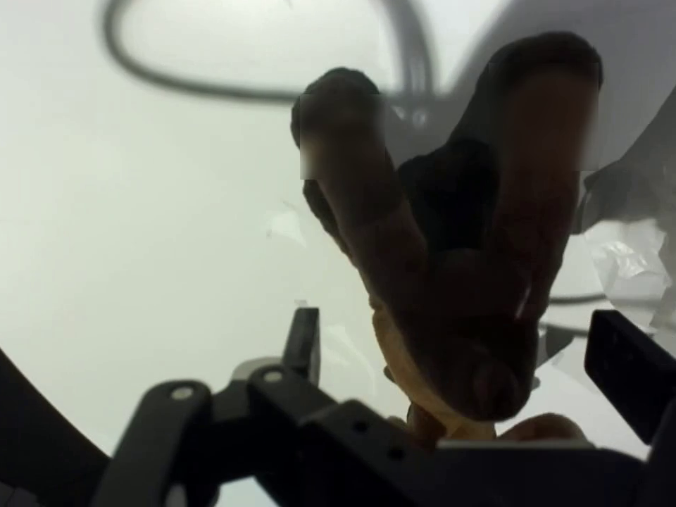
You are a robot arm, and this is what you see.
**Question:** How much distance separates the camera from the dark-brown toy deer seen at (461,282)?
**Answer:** approx. 15.6cm

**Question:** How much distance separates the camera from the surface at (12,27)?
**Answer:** approx. 19.0cm

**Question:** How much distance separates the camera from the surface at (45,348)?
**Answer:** approx. 29.8cm

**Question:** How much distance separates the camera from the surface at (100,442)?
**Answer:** approx. 35.3cm

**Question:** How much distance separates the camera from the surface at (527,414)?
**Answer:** approx. 30.7cm

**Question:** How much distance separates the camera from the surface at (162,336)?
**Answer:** approx. 28.6cm

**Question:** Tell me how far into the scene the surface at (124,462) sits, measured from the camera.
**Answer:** approx. 9.0cm

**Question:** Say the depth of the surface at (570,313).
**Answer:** approx. 25.7cm

